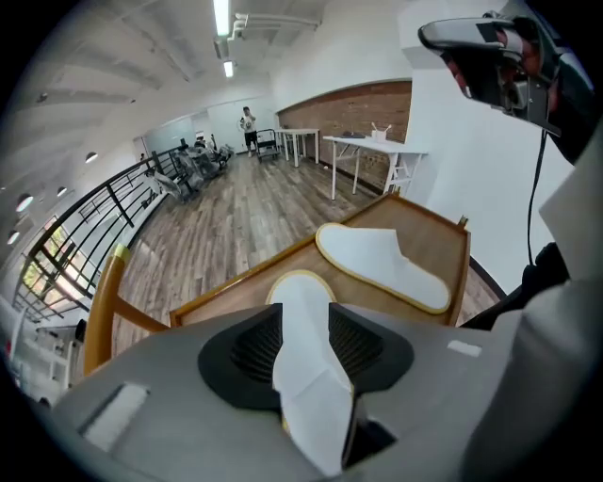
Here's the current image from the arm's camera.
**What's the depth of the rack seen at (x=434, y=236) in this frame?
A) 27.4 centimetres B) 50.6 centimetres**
A)

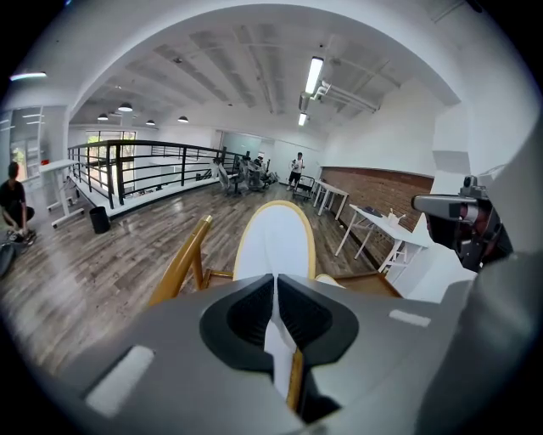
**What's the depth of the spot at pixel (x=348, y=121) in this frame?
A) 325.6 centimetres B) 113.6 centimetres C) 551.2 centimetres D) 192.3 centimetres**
A)

